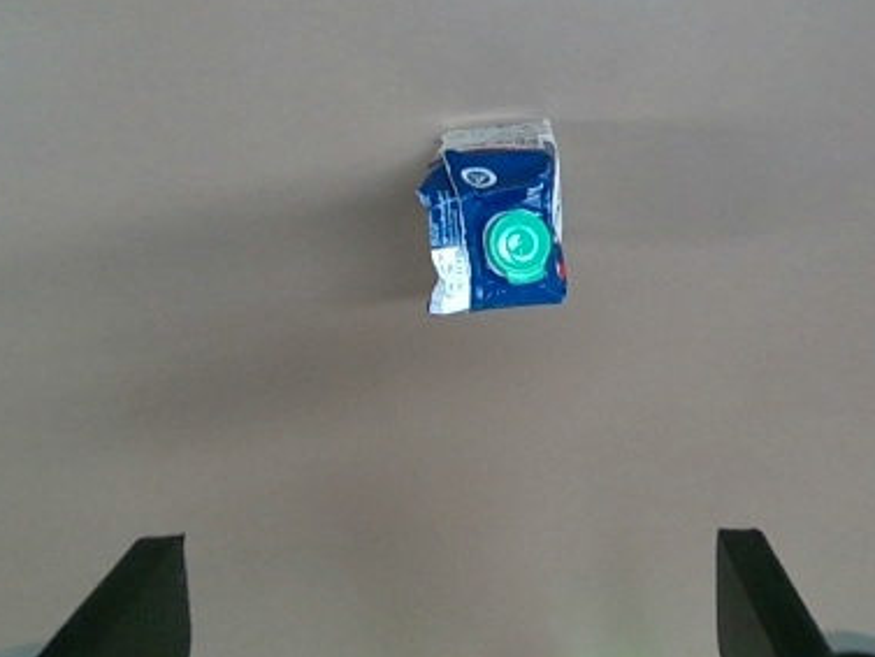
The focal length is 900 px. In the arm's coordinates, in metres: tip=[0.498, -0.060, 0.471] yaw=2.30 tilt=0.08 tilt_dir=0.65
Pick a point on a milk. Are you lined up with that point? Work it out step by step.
Milk: pixel (500, 249)
Going straight down, the gripper lands at: (486, 234)
Gap right in the image ≈ 0.006 m
Gap up in the image ≈ -0.007 m
Image right, in the arm's axes = (cos(yaw), sin(yaw)) = (cos(2.30), sin(2.30)) = (-0.666, 0.746)
Image up, in the arm's axes = (-sin(yaw), cos(yaw)) = (-0.746, -0.666)
Move = gap right × image right + gap up × image up = 0.006 × (-0.666, 0.746) + (-0.007) × (-0.746, -0.666) = (0.001, 0.009) m
Goal = tip + move = (0.498, -0.060) + (0.001, 0.009) = (0.499, -0.051) m
Length of the move = √(0.001² + 0.009²) = 0.009 m
Lined up (within 0.02 m)? 0.009 < 0.02, so yes
